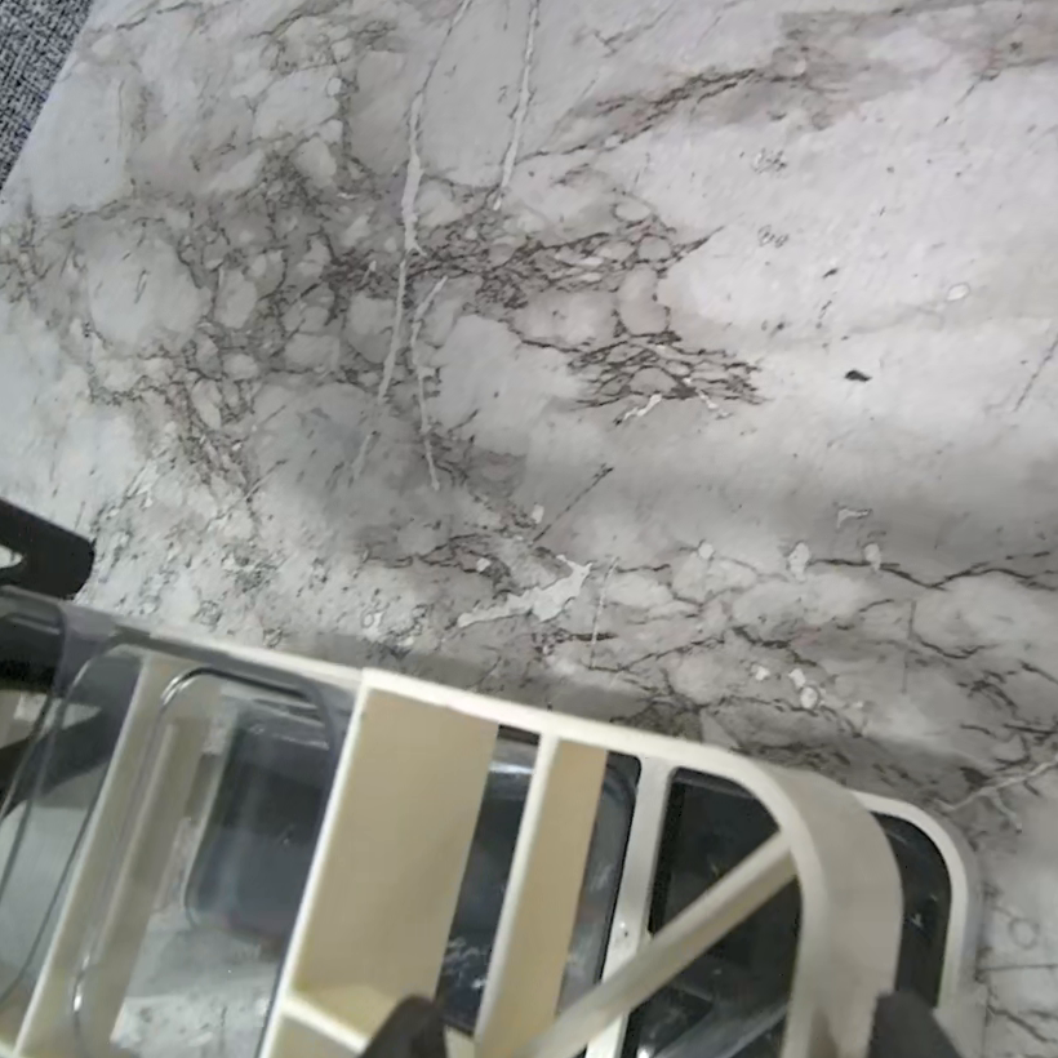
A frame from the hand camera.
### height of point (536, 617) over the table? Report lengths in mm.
0

